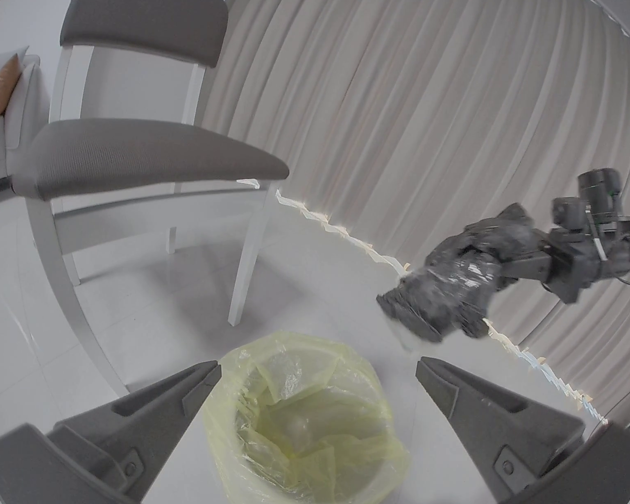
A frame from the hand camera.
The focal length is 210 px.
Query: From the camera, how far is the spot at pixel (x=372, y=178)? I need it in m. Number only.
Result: 1.257
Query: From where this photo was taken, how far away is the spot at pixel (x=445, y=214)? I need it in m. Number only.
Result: 1.106
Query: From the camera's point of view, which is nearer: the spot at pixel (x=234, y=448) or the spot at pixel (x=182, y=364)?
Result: spot at pixel (x=234, y=448)
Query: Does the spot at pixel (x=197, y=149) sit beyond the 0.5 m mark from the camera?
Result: no
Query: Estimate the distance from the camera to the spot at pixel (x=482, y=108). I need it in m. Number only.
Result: 0.865
